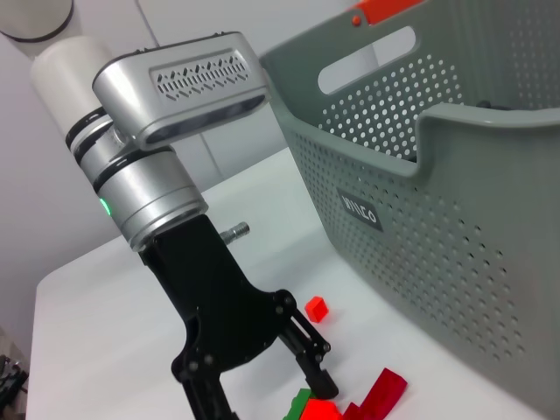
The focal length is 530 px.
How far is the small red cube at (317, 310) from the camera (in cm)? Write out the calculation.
True size ≈ 2.0 cm
Edge pixels: (308, 301), (325, 318)
Size in the image = √((325 − 308)² + (318 − 301)²) = 24 px
Depth = focal length × true size ÷ size in the image = 530 × 2.0 ÷ 24 = 44.2 cm
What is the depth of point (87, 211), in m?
0.753
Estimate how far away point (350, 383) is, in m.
0.356
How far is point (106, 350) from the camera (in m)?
0.506
